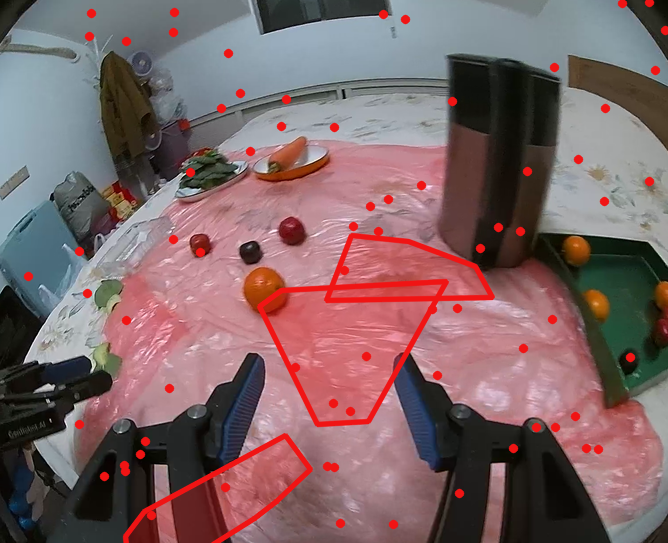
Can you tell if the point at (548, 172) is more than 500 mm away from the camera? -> no
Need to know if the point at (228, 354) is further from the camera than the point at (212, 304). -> no
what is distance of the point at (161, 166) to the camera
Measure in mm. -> 1739
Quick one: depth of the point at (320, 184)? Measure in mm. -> 468
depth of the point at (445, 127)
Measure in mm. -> 698
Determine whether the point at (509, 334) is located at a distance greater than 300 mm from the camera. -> no
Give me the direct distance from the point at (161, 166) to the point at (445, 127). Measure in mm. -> 2035
